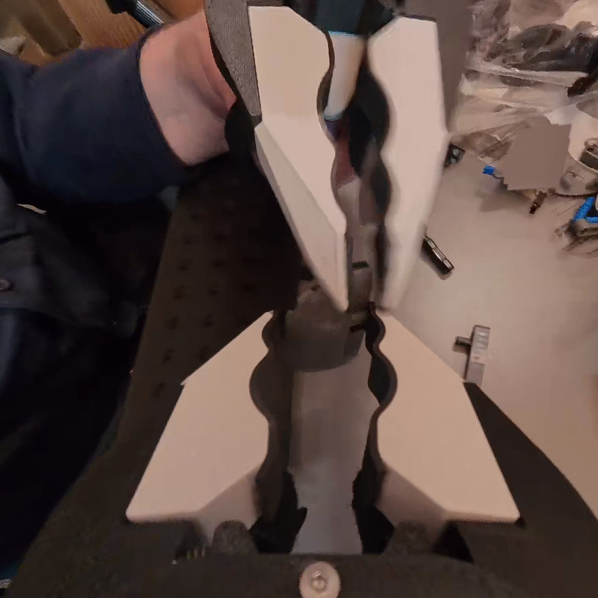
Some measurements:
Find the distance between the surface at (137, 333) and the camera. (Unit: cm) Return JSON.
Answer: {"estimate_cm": 34.4}
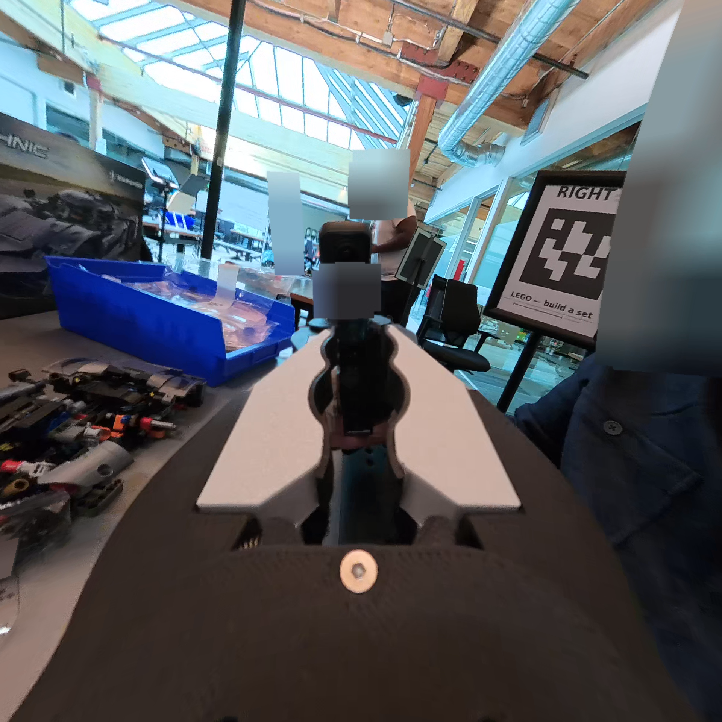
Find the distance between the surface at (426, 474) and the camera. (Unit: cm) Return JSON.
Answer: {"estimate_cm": 6.8}
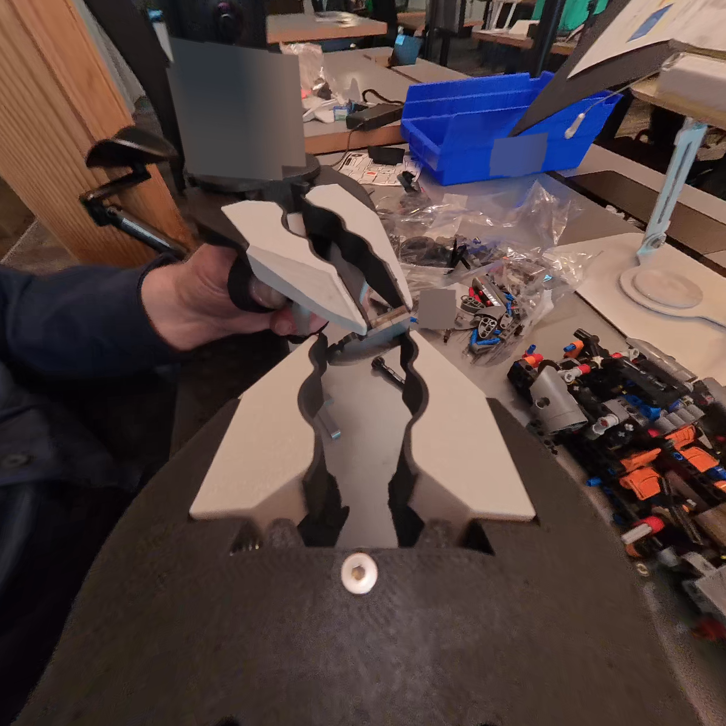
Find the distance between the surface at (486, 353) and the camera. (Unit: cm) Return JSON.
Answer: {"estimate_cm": 29.6}
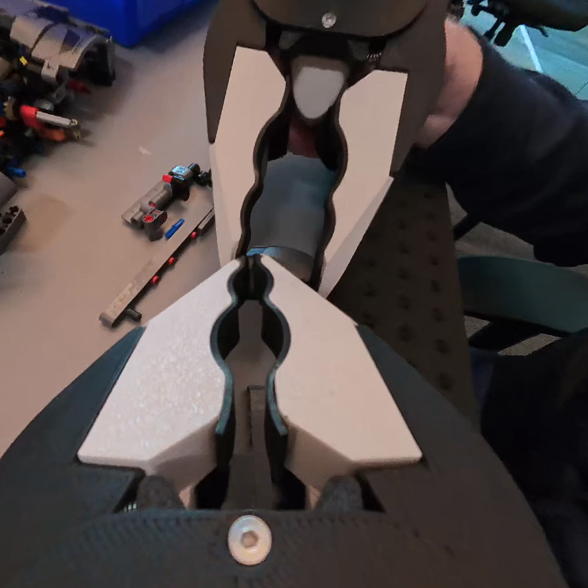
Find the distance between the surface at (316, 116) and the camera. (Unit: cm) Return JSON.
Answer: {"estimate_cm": 18.1}
